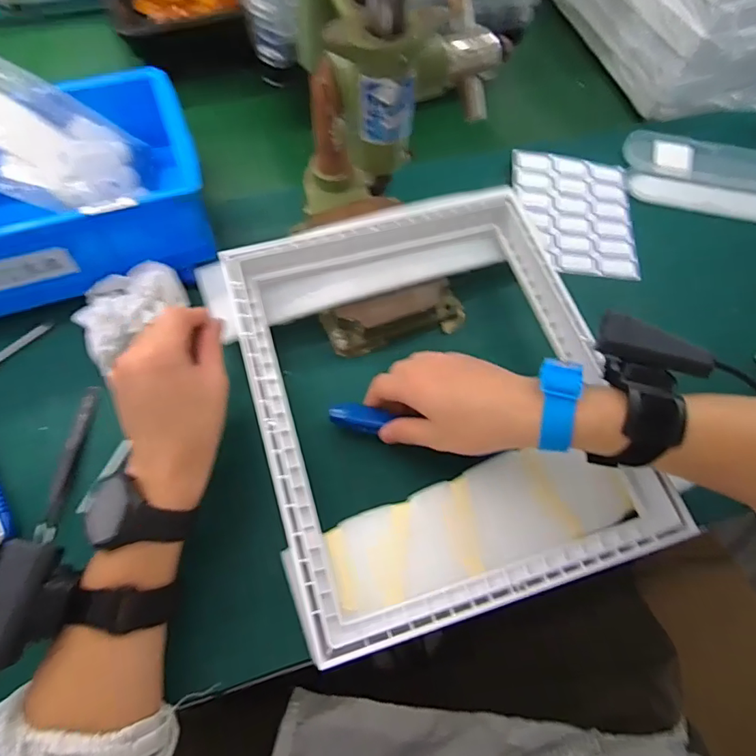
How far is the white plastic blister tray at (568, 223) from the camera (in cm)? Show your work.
Endpoints: (573, 157), (573, 274)
Physical size ≈ 12.9 cm
Apparent size = 274 - 157 = 117 px
Focal length ≈ 500 px
Distance from the camera = focal length · physical size / apparent size = 500 · 12.9 / 117 = 55.1 cm
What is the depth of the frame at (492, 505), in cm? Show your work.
Endpoints: (374, 214), (514, 603)
Physical size ≈ 32.7 cm
Apparent size = √((514 - 374)² + (603 - 214)²) = 413 px
Distance from the camera = focal length · physical size / apparent size = 500 · 32.7 / 413 = 39.6 cm
